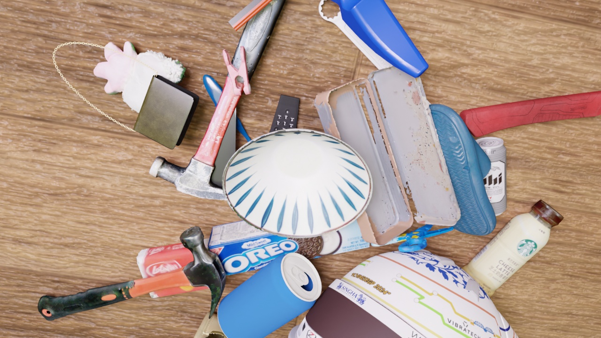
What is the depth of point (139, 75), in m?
0.523
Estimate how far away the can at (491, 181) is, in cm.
60.3
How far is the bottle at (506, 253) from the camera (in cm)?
64.1
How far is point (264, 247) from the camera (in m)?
0.596
